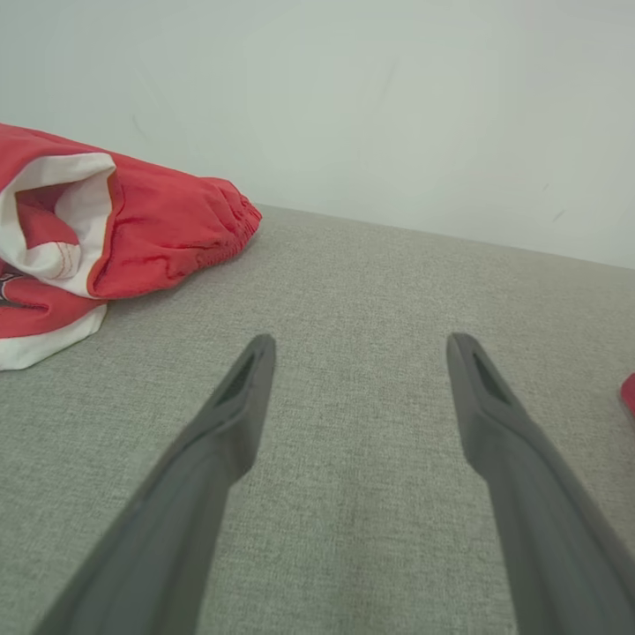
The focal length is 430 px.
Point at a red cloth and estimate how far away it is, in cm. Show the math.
Pixel: (36, 205)
Endpoints: (42, 357), (98, 148)
Apparent size = sqrt((98 - 42)**2 + (357 - 148)**2) = 216 px
Real size ~ 11.5 cm
Distance = focal length * real size / apparent size = 430 * 11.5 / 216 = 22.9 cm
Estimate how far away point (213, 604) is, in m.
0.148
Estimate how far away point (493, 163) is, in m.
0.561
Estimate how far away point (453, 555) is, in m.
0.172
